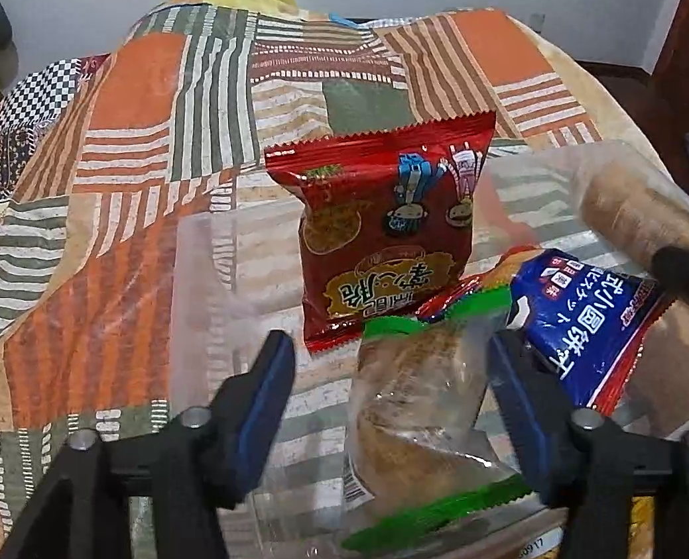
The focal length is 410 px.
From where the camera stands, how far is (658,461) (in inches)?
2.33

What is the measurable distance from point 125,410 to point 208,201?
0.516 ft

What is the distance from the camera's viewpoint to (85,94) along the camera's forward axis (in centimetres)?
43.8

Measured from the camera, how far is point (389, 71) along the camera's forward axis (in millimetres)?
461

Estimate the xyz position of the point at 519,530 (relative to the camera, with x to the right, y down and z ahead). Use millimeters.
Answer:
(45, 71, 89)

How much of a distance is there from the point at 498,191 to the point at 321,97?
0.238 meters

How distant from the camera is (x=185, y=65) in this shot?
0.465 metres

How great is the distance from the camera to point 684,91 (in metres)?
1.350

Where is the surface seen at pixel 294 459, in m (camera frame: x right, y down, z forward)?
(-0.025, 0.084, 0.176)

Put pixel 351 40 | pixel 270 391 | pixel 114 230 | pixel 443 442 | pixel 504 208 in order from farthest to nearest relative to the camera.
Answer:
pixel 351 40 > pixel 114 230 > pixel 504 208 > pixel 443 442 > pixel 270 391

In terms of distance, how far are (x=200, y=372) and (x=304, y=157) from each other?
12.9cm

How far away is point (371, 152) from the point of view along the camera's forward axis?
0.143 metres

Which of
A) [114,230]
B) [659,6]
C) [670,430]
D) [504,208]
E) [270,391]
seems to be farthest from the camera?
[659,6]

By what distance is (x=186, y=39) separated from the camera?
48.4cm

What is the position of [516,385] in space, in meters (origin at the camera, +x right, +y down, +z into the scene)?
(0.040, 0.026, 0.088)

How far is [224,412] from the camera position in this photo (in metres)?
0.081

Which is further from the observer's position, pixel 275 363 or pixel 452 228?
pixel 452 228

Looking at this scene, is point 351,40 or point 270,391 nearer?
point 270,391

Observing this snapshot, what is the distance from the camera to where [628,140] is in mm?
401

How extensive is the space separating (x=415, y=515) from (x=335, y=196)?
0.112 meters

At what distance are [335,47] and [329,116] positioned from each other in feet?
0.669

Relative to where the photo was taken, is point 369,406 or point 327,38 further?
point 327,38

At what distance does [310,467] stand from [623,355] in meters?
0.142
